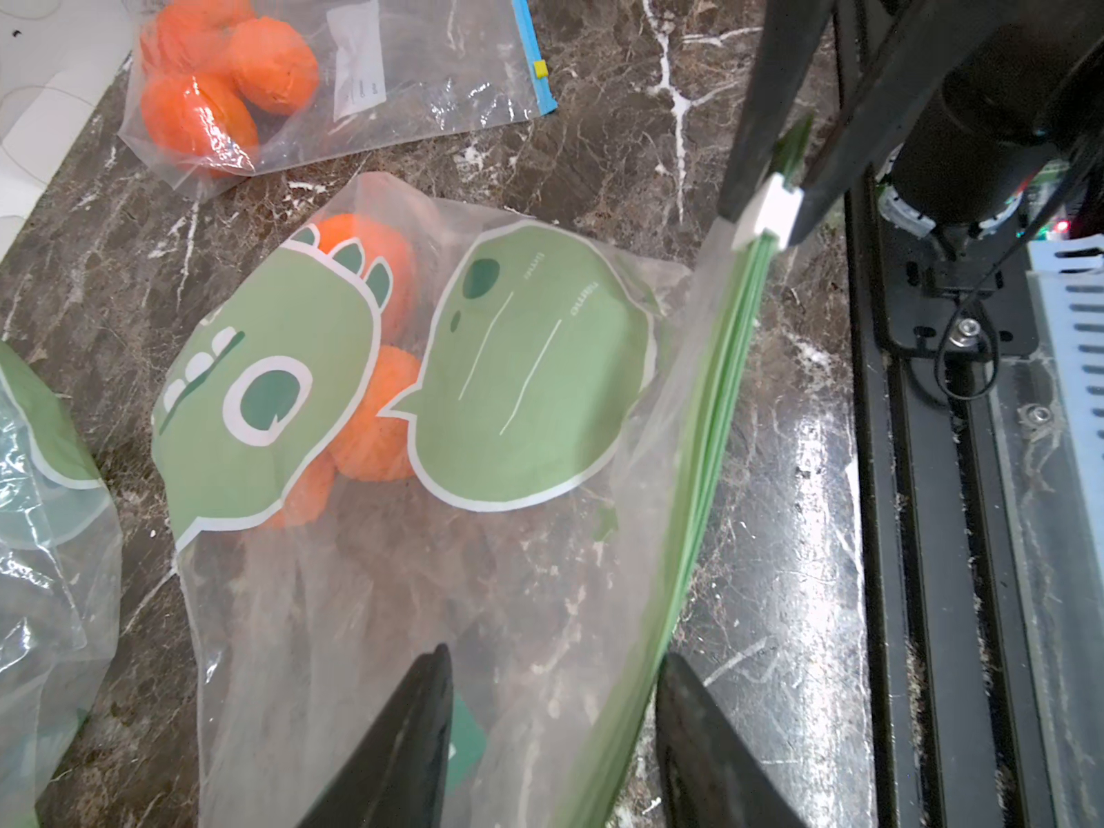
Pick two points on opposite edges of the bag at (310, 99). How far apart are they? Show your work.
Physical size ≈ 32.3 cm
Edge pixels: (126, 99), (553, 99)
Size in the image = 553 - 126 = 427 px
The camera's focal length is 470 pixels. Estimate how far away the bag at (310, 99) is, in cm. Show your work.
Distance from the camera = focal length * physical size / size in the image = 470 * 32.3 / 427 = 35.6 cm
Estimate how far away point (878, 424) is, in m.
0.247
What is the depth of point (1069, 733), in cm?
19.2
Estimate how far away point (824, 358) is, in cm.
26.5
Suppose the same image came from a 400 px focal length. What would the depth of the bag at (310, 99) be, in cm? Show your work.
Distance from the camera = focal length * physical size / size in the image = 400 * 32.3 / 427 = 30.3 cm
